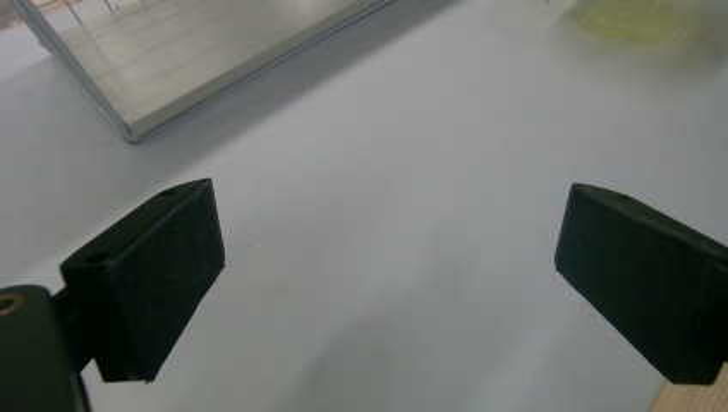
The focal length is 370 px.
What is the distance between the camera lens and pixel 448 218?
7.06 inches

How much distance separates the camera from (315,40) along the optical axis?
27.3cm

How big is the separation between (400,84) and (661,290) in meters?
0.199

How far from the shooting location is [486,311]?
15.2 cm

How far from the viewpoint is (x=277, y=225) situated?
18.4 cm

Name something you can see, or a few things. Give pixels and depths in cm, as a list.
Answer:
- tub (629, 19): 27.2 cm

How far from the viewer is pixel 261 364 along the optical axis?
0.145 m

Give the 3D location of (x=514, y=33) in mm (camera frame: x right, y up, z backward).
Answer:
(109, 126, -270)

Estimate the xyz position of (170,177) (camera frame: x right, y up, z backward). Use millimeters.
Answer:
(-108, 16, -207)

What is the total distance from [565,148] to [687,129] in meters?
0.071

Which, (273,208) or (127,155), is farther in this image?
(127,155)

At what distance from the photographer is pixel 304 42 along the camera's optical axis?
0.874 ft

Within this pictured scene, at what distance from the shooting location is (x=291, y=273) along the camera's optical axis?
0.550 feet

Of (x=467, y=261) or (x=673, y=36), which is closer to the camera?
(x=467, y=261)

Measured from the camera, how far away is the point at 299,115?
0.231 metres

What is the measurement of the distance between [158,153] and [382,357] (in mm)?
174

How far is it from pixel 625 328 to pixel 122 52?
0.322 metres

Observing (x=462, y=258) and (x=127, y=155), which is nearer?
(x=462, y=258)
